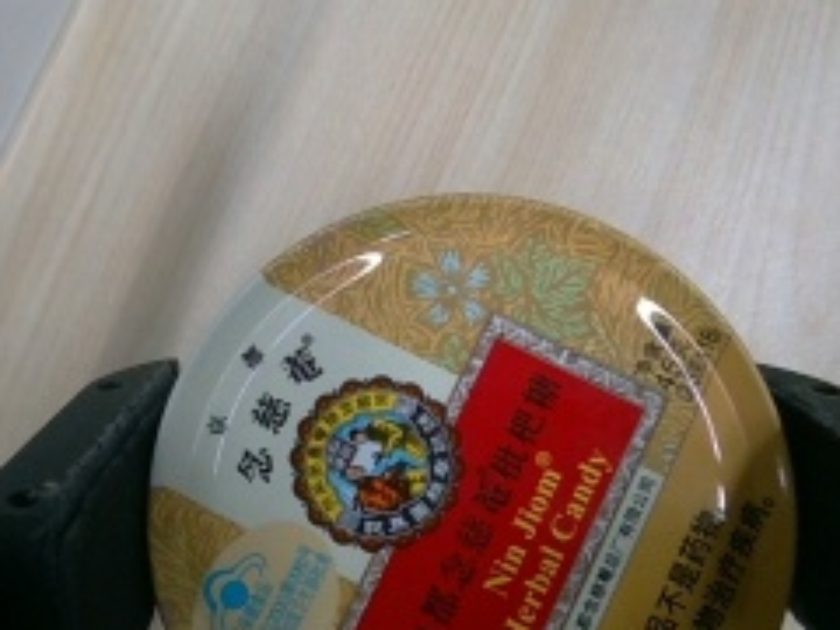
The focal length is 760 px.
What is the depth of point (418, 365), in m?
0.078
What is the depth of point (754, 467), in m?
0.079
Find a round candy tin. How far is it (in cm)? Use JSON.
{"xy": [474, 509], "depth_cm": 7.8}
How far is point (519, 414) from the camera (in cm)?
7.8
